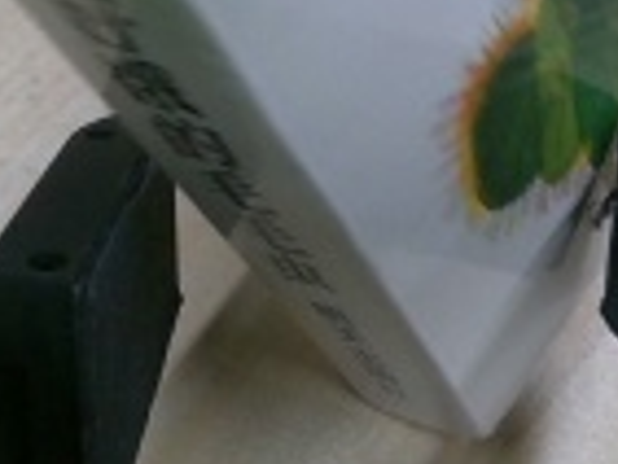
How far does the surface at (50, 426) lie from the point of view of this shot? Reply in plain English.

Around 0.073 m.

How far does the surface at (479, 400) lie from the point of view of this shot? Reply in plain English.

Around 0.101 m.

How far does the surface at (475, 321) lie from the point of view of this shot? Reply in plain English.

Around 0.089 m.

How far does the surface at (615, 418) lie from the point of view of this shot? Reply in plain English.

Around 0.123 m.

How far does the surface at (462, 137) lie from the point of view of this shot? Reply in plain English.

Around 0.074 m.

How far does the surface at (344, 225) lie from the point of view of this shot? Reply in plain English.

Around 0.068 m.

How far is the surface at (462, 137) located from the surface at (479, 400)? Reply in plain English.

My estimate is 0.037 m.

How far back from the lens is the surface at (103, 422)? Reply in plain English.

About 0.075 m.

